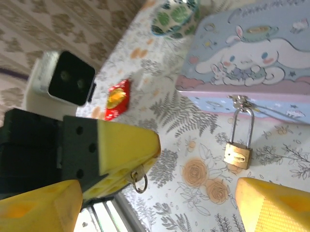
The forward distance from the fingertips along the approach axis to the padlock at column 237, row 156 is eleven centimetres.
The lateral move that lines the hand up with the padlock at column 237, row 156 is ten centimetres to the right.
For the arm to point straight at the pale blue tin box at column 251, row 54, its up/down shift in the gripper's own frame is five centimetres up.
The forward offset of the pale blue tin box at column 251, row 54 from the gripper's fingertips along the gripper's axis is fourteen centimetres.
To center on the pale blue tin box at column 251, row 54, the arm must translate right.
